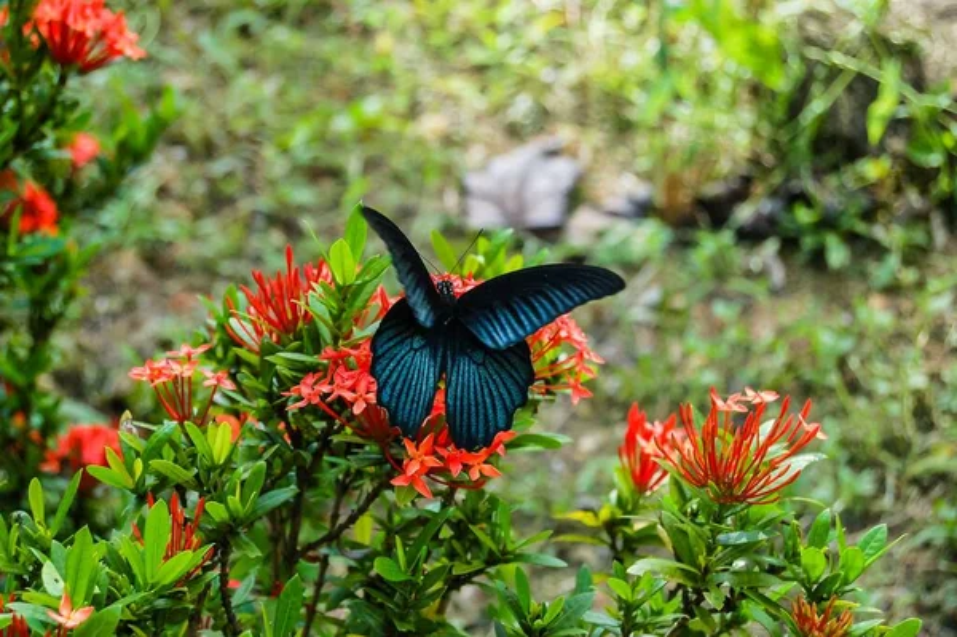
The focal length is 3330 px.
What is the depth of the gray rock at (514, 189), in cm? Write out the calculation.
Edges: (462, 181), (577, 180)
Real size ≈ 8.2 cm
Size in the image = sqrt((577 - 462)^2 + (181 - 180)^2) = 115 px
Depth = focal length * real size / size in the image = 3330 * 8.2 / 115 = 237.4 cm
